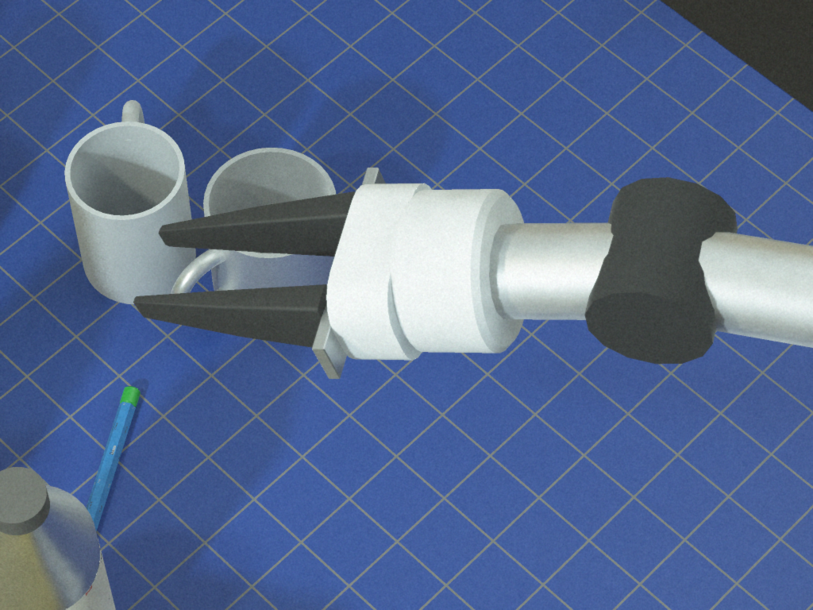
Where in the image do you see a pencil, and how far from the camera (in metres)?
[112,453], 1.277 metres

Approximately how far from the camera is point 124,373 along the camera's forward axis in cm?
131.4

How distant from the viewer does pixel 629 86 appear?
4.675ft

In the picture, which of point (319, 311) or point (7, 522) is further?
point (7, 522)

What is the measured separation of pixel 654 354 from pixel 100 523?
16.70 inches

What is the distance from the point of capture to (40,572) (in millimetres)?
1098

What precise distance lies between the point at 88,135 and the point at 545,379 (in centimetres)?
29.7

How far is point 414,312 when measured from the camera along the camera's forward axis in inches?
38.02

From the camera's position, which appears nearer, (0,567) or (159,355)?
(0,567)

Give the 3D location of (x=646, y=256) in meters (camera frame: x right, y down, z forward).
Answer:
(0.098, -0.020, 0.929)

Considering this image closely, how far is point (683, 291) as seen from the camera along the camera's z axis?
923 mm

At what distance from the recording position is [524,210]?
4.514 feet

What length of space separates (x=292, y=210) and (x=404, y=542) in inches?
11.69

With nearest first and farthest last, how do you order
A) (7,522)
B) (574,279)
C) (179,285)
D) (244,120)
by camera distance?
(574,279)
(7,522)
(179,285)
(244,120)

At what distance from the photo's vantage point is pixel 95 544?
112.2 cm

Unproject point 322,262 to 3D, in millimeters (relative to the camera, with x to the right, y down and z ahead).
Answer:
(-48, -24, 1293)

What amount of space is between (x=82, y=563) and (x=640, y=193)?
1.147 feet

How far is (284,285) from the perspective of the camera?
128.9cm
